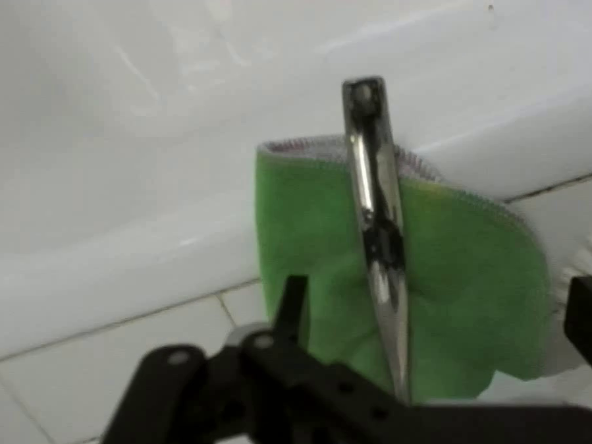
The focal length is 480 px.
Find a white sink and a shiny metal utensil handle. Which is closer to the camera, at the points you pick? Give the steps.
White sink: pixel (89, 164), depth ≈ 19.1 cm
Shiny metal utensil handle: pixel (378, 191), depth ≈ 16.3 cm
Depths: 16.3 < 19.1
Closer to the camera: shiny metal utensil handle
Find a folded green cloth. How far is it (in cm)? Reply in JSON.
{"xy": [471, 282], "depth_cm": 18.3}
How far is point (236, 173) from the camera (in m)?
0.184
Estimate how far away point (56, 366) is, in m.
0.207
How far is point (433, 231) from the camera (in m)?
0.173
